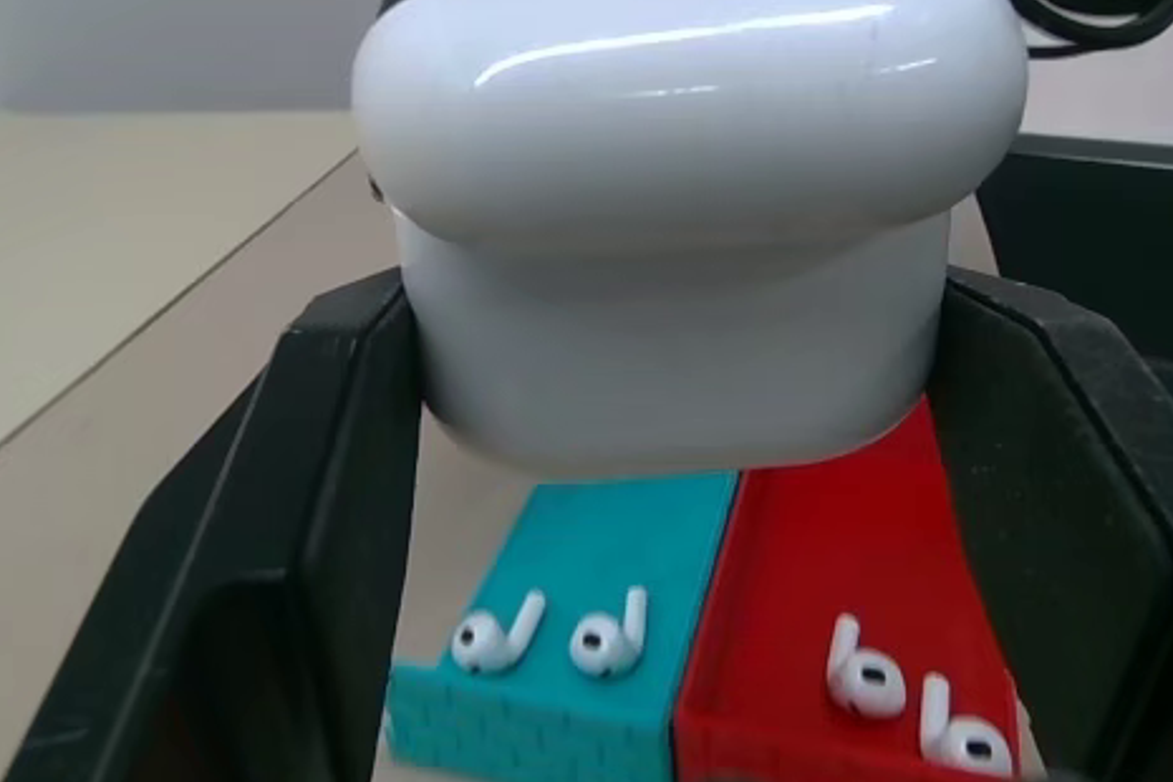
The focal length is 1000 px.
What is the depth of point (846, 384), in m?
0.091
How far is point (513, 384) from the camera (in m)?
0.091
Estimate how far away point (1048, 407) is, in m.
0.073
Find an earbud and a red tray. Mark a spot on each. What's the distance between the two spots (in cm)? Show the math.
Earbud: at (609, 647), depth ~ 25.1 cm
Red tray: at (747, 682), depth ~ 24.4 cm
Gap across the image ~ 3.5 cm
Depth gap = 25.1 - 24.4 = 0.7 cm
Total distance = sqrt(gap across the image**2 + depth gap**2) = sqrt(3.5**2 + 0.7**2) = 3.6 cm
